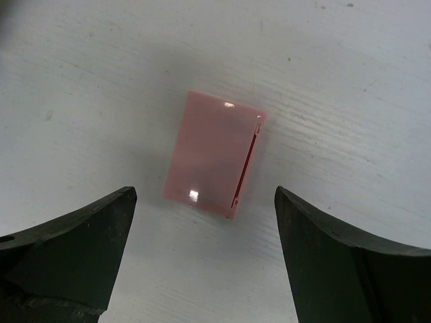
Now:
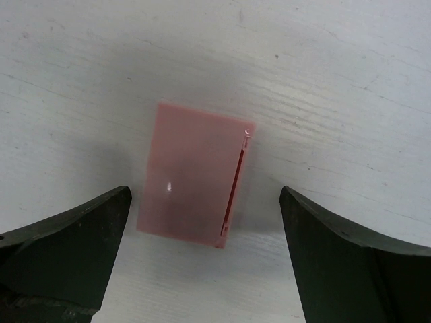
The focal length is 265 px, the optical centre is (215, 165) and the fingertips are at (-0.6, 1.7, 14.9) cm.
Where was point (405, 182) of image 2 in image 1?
[398, 175]
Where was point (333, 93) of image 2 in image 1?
[335, 92]
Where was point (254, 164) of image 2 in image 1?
[264, 149]
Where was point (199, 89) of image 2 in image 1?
[223, 82]
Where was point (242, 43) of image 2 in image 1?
[260, 47]
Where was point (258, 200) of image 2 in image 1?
[266, 180]
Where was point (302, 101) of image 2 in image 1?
[309, 98]
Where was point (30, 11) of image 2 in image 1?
[97, 16]
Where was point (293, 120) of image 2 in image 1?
[300, 113]
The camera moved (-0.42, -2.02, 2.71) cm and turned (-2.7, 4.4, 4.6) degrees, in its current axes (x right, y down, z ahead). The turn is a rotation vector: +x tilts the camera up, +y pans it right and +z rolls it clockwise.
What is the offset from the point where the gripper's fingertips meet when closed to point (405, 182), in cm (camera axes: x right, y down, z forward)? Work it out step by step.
In image 1: (398, 175)
Lens distortion: small
With the camera's turn undone = (398, 175) rotated by (2.7, -4.4, -4.6) degrees = (369, 149)
Shift in x = 369 - 405 = -36 px
Pixels from centre = 369 - 215 = 154 px
Depth = (focal length * move right - pixels from centre * move ahead) / shift = (265 * (-0.42) - 154 * 2.71) / (-36) = (-111.3 - 417.34) / (-36) = -528.64 / (-36) = 14.7 cm
Right of the camera: about 10.7 cm
Down from the camera: about 0.9 cm
From the fingertips = (right, down, depth) - fingertips = (10.7, 0.9, 14.7) - (-0.6, 1.7, 14.9) = (11.3, -0.8, -0.2) cm
If I closed now, would that point be between the fingertips? no
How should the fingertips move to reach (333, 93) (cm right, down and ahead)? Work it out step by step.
In image 1: (335, 92)
Lens distortion: small
With the camera's turn undone = (335, 92) rotated by (2.7, -4.4, -4.6) degrees = (306, 72)
Shift in x = 306 - 333 = -27 px
Pixels from centre = 306 - 215 = 91 px
Depth = (focal length * move right - pixels from centre * move ahead) / shift = (265 * (-0.42) - 91 * 2.71) / (-27) = (-111.3 - 246.61) / (-27) = -357.91 / (-27) = 13.3 cm
Right of the camera = (x - centre x) * depth / focal length = (333 - 215) * 13.3 / 265 = 5.9 cm
Down from the camera = (y - centre y) * depth / focal length = (93 - 165) * 13.3 / 265 = -3.6 cm
From the fingertips = (right, down, depth) - fingertips = (5.9, -3.6, 13.3) - (-0.6, 1.7, 14.9) = (6.5, -5.3, -1.6) cm
If I closed now, would that point be between the fingertips? no
